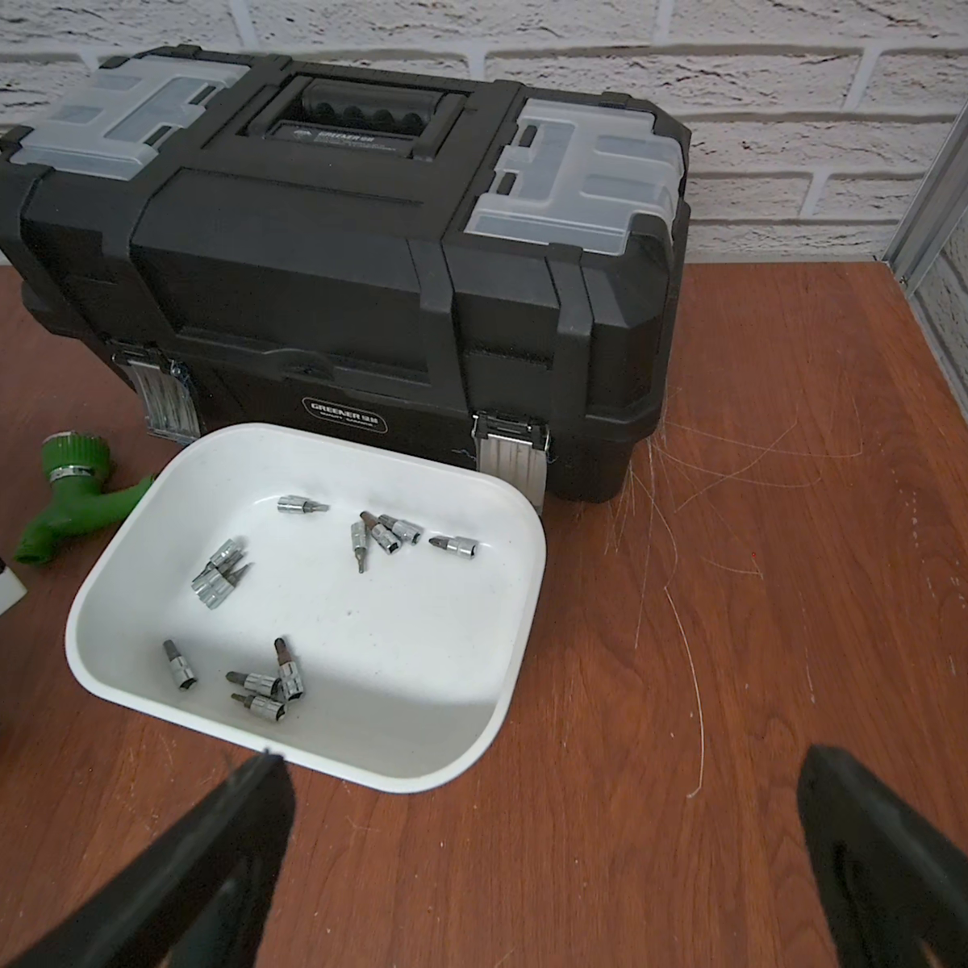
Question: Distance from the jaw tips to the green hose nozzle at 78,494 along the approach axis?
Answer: The green hose nozzle at 78,494 lies ahead of the gripper tips, along the gripper axis, by 26.3cm.

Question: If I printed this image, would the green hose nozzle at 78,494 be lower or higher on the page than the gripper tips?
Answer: In the image, the green hose nozzle at 78,494 appears higher than the gripper tips.

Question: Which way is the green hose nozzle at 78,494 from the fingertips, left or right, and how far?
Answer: Measured sideways from the fingers, the position of the green hose nozzle at 78,494 is 32.6cm left.

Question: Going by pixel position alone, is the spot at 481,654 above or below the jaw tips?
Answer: The spot at 481,654 appears above the jaw tips in the picture.

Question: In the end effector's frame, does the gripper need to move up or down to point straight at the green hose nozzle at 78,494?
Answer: In the gripper's frame, pointing straight at the green hose nozzle at 78,494 requires the gripper to move down.

